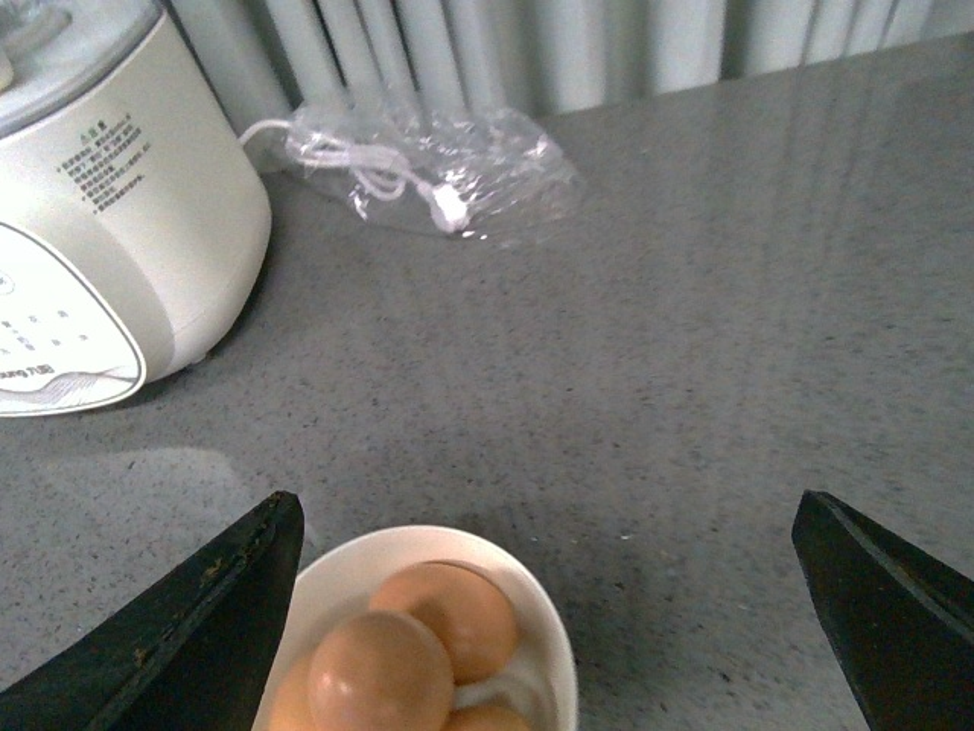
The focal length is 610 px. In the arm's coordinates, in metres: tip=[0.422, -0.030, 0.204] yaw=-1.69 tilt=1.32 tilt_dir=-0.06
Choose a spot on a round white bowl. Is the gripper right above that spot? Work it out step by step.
Round white bowl: pixel (536, 684)
Going straight down, the gripper lands: below the image
Gap right in the image ~ -0.019 m
Gap up in the image ~ 0.016 m
Image right, in the arm's axes = (cos(yaw), sin(yaw)) = (cos(-1.69), sin(-1.69)) = (-0.119, -0.993)
Image up, in the arm's axes = (-sin(yaw), cos(yaw)) = (0.993, -0.119)
Move = gap right * image right + gap up * image up = -0.019 * (-0.119, -0.993) + 0.016 * (0.993, -0.119) = (0.018, 0.017) m
Goal = tip + move = (0.422, -0.030) + (0.018, 0.017) = (0.440, -0.013) m
Distance to move = sqrt(0.018**2 + 0.017**2) = 0.025 m
Lined up (within 0.02 m)? 0.025 >= 0.02, so no
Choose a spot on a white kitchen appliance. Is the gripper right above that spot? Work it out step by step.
White kitchen appliance: pixel (137, 212)
Going straight down, the gripper lands: below the image
Gap right in the image ~ -0.195 m
Gap up in the image ~ 0.215 m
Image right, in the arm's axes = (cos(yaw), sin(yaw)) = (cos(-1.69), sin(-1.69)) = (-0.119, -0.993)
Image up, in the arm's axes = (-sin(yaw), cos(yaw)) = (0.993, -0.119)
Move = gap right * image right + gap up * image up = -0.195 * (-0.119, -0.993) + 0.215 * (0.993, -0.119) = (0.237, 0.168) m
Goal = tip + move = (0.422, -0.030) + (0.237, 0.168) = (0.659, 0.138) m
Distance to move = sqrt(0.237**2 + 0.168**2) = 0.291 m
Lined up (within 0.02 m)? 0.291 >= 0.02, so no
